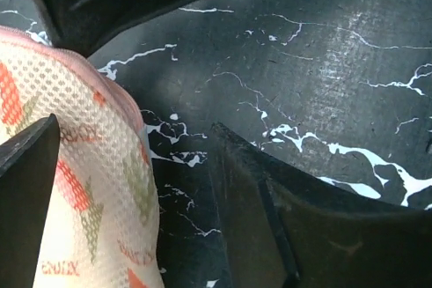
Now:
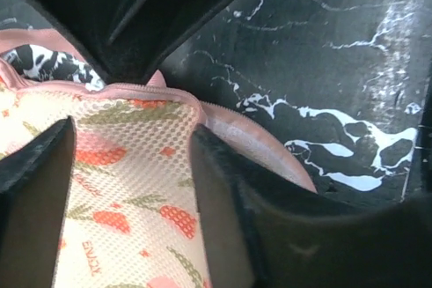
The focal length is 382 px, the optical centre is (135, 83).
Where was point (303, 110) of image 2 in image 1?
[332, 146]
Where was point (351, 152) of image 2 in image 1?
[378, 195]
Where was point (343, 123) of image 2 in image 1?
[373, 164]
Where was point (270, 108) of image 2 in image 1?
[298, 141]
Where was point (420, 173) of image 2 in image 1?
out of view
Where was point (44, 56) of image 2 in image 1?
hidden
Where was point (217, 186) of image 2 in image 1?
on the gripper
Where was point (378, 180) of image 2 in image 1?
hidden
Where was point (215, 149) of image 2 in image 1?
on the gripper
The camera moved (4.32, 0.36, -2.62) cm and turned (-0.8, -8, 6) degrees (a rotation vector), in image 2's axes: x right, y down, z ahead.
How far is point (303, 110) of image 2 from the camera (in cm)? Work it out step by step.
Same point in image 1: (332, 146)
Lens distortion: small
With the camera's turn undone = (332, 146) rotated by (0.8, 8, -6) degrees = (411, 120)
Shift in x = 411 - 303 = 108 px
Pixels from centre = 411 - 135 = 276 px
Depth = (focal length * move right - pixels from centre * move ahead) / shift = (382 * 4.32 - 276 * (-2.62)) / 108 = (1650.24 - (-723.12)) / 108 = 2373.36 / 108 = 22.0 cm
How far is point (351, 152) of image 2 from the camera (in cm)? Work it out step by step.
Same point in image 1: (378, 195)
Lens distortion: small
With the camera's turn undone = (378, 195) rotated by (0.8, 8, -6) degrees = (471, 170)
Shift in x = 471 - 351 = 120 px
Pixels from centre = 471 - 135 = 336 px
Depth = (focal length * move right - pixels from centre * move ahead) / shift = (382 * 4.32 - 336 * (-2.62)) / 120 = (1650.24 - (-880.32)) / 120 = 2530.56 / 120 = 21.1 cm
